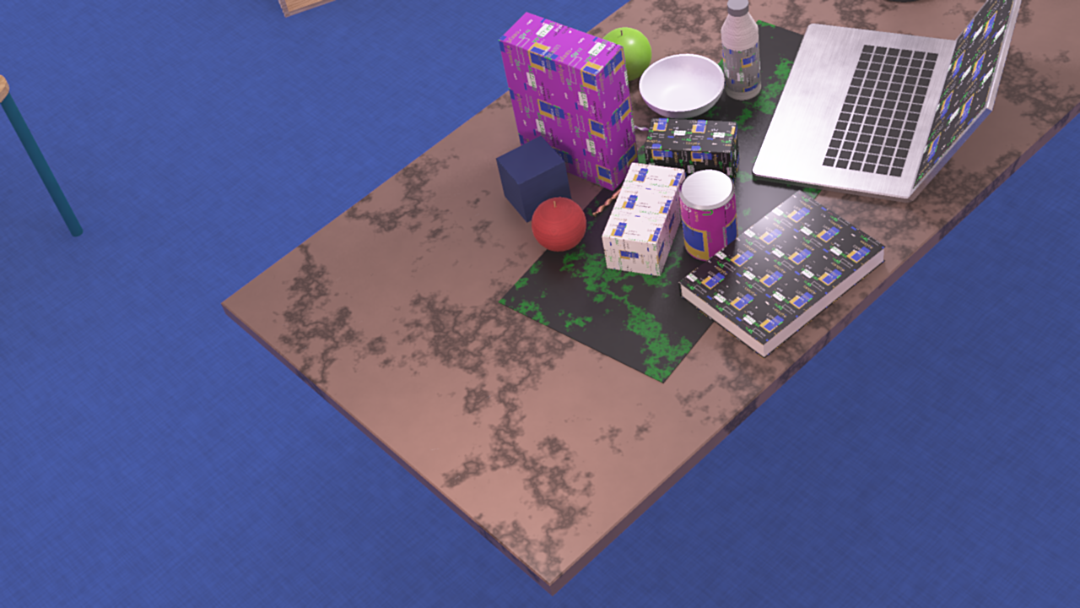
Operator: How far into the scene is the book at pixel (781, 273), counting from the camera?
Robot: about 2.06 m
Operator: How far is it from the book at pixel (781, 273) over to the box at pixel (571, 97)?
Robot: about 0.38 m
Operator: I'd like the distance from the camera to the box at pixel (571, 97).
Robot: about 2.14 m
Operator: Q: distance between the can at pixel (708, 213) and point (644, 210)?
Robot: about 0.10 m
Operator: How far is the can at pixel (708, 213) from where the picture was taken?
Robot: about 2.05 m
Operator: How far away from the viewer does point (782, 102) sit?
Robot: about 2.29 m
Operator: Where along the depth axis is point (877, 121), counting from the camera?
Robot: about 2.24 m
